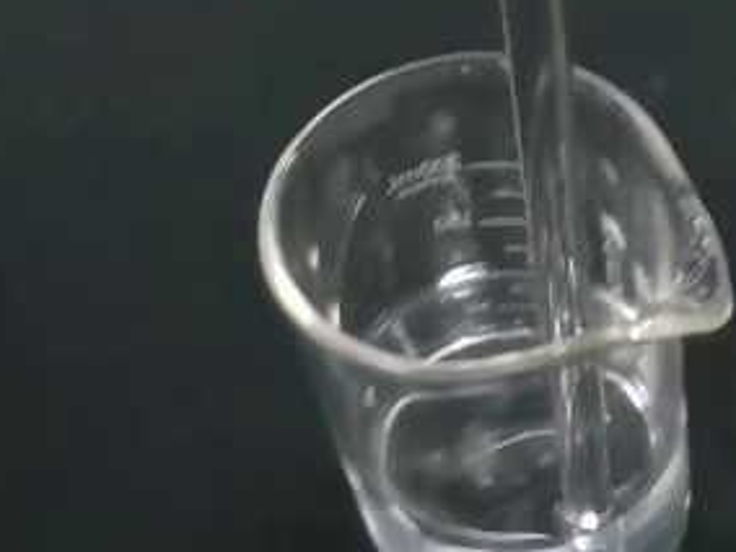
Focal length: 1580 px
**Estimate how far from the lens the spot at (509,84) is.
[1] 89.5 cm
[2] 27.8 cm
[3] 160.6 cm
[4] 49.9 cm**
[2] 27.8 cm

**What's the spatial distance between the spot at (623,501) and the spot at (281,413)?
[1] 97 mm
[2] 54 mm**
[1] 97 mm

